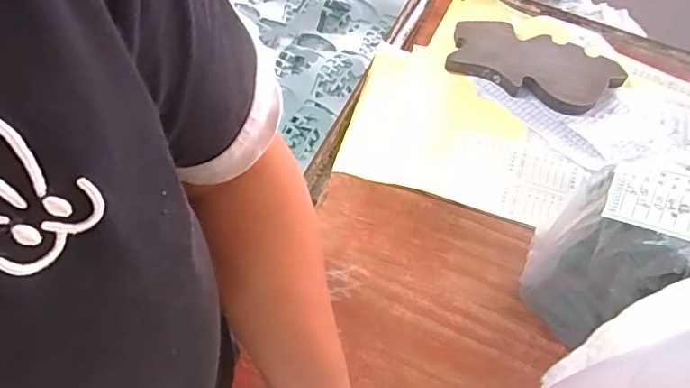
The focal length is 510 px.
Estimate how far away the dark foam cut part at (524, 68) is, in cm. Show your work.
Endpoints: (455, 26), (621, 85)
Physical size ≈ 22.4 cm
Size in the image = √((621 − 455)² + (85 − 26)²) = 176 px
Depth = focal length × physical size ÷ size in the image = 510 × 22.4 ÷ 176 = 64.9 cm
